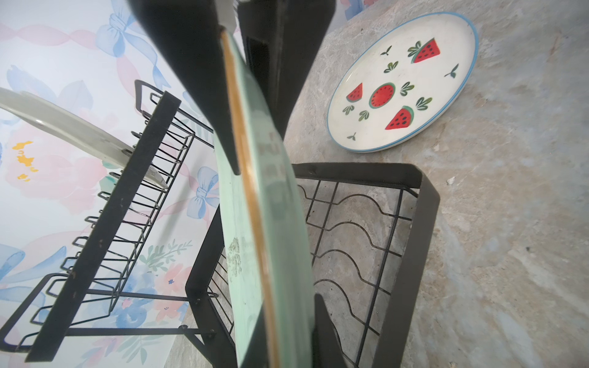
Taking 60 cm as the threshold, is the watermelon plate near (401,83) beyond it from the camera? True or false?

false

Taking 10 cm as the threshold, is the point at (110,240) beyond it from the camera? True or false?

true

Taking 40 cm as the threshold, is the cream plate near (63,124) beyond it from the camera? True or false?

false

